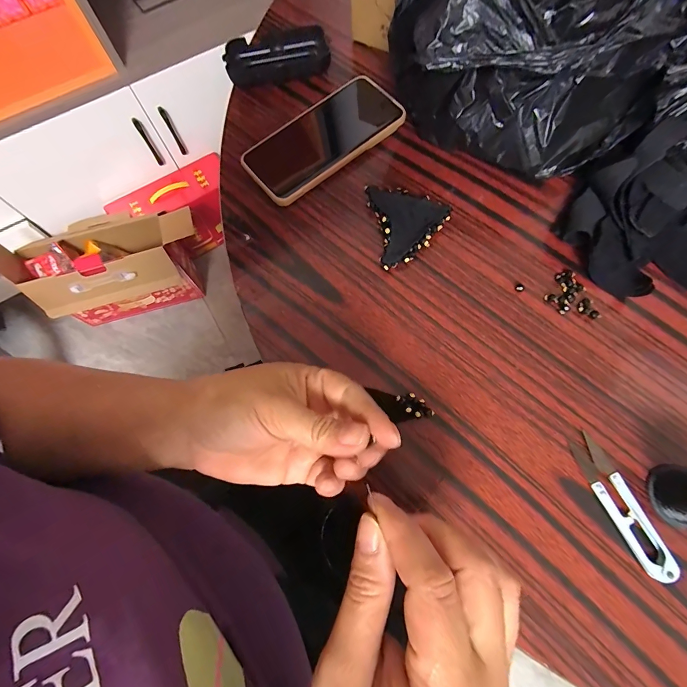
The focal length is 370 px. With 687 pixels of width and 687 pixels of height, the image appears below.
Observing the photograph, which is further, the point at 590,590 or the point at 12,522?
the point at 590,590

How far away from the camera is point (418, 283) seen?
0.329 meters

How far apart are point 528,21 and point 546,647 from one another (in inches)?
16.79

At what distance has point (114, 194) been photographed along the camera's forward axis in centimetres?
100.2

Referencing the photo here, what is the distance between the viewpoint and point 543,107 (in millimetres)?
297

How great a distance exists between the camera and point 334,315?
1.073 feet

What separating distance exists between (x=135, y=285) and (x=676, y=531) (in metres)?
1.069

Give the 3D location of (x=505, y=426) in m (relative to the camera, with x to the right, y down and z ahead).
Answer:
(0.127, 0.065, 0.288)

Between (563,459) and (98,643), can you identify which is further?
(563,459)

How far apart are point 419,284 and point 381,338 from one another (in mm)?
61

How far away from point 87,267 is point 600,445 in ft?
3.415

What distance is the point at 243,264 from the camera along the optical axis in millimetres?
341

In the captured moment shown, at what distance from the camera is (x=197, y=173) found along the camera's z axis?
1.036 meters

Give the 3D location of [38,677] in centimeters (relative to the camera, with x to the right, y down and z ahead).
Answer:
(-11.0, 12.1, 13.3)

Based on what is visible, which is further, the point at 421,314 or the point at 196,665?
the point at 421,314

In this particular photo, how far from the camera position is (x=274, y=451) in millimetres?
223

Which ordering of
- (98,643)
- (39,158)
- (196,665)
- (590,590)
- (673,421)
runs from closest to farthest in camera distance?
1. (98,643)
2. (196,665)
3. (590,590)
4. (673,421)
5. (39,158)

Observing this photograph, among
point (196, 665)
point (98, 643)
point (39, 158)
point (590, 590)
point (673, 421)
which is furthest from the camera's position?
point (39, 158)

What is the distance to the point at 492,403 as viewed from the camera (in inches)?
11.55

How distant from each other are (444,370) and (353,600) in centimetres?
18.7

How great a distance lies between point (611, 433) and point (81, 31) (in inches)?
53.43

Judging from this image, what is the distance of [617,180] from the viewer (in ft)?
0.964

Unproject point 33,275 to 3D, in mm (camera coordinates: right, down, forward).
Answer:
(-738, -163, 876)
